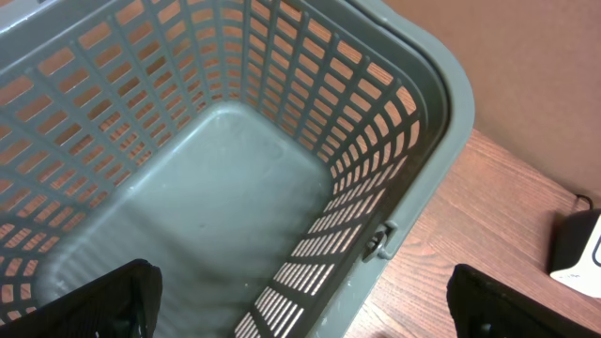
Along the approach axis only, how far from the fingertips to the grey basket at (441, 84)? 16.6 centimetres.
Within 5 centimetres, is the end effector aimed at the grey basket at (441, 84)? No.
